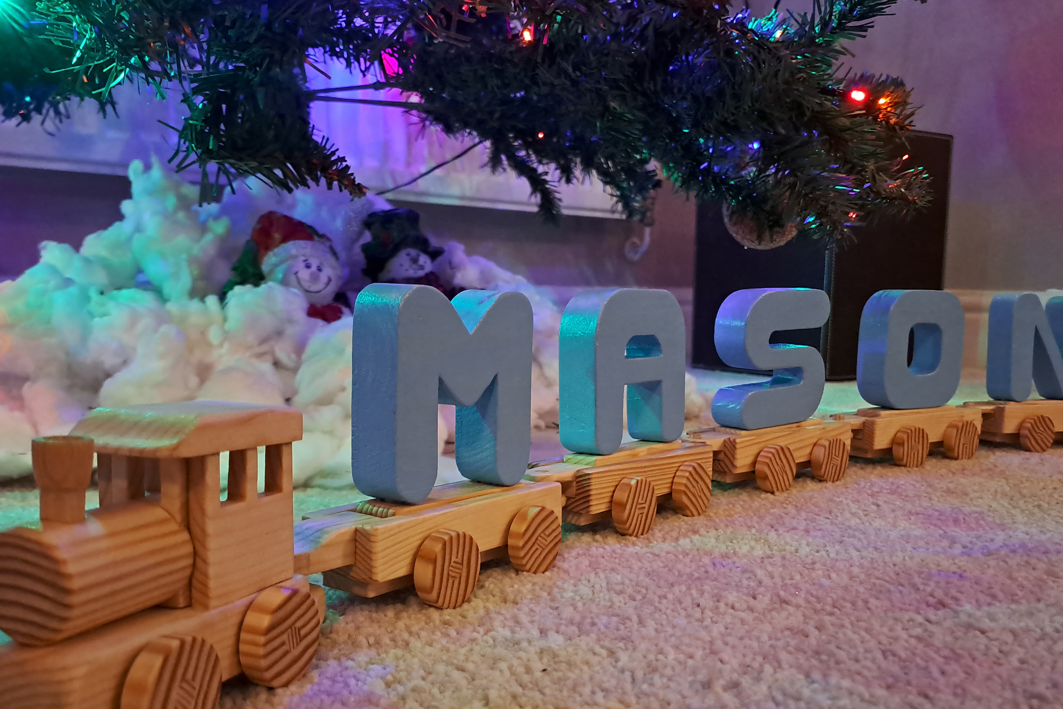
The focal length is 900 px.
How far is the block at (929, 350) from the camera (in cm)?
67.8
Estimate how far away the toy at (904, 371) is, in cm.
67.8
